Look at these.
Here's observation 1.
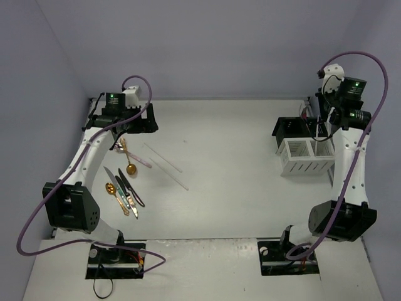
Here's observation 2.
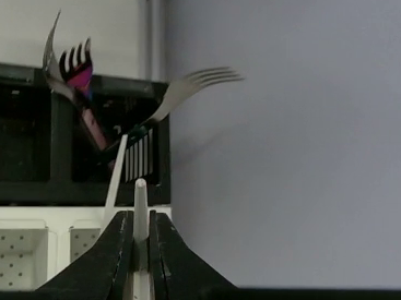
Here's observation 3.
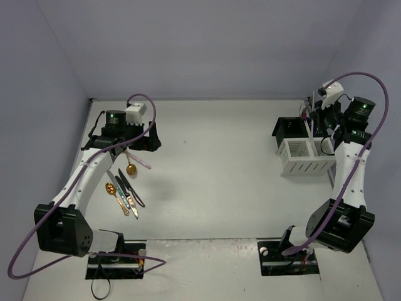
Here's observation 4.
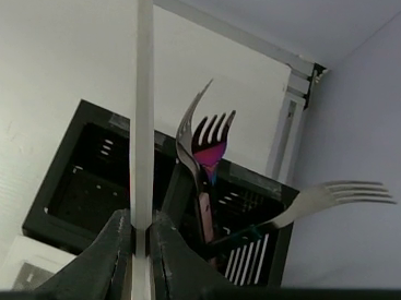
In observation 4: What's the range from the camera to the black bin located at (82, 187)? 39.7 cm
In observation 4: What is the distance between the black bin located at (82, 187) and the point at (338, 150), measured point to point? 28.4 cm
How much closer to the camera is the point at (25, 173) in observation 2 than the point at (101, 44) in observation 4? 8.3 cm
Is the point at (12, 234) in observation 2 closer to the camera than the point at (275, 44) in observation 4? Yes
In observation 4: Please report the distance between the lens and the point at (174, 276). 8.7 cm
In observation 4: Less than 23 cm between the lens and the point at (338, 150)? No
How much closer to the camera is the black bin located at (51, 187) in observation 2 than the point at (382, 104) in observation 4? 14.8 cm
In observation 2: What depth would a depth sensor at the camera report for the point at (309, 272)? 33.9 cm
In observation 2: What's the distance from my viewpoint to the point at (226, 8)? 46.6 cm
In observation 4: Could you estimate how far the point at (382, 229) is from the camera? 38.4 cm
